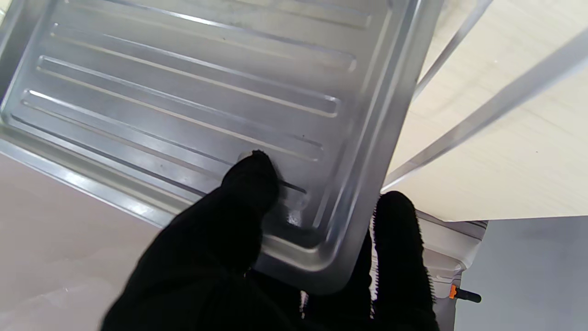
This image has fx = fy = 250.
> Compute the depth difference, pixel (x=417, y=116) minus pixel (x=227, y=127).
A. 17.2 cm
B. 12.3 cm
B. 12.3 cm
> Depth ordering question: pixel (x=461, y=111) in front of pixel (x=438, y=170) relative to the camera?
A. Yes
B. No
A. Yes
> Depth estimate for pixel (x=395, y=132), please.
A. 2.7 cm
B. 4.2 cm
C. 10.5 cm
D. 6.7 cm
C. 10.5 cm
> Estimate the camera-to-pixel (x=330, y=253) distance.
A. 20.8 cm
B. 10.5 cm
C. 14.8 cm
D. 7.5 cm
B. 10.5 cm
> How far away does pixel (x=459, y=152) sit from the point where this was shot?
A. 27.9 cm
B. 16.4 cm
A. 27.9 cm
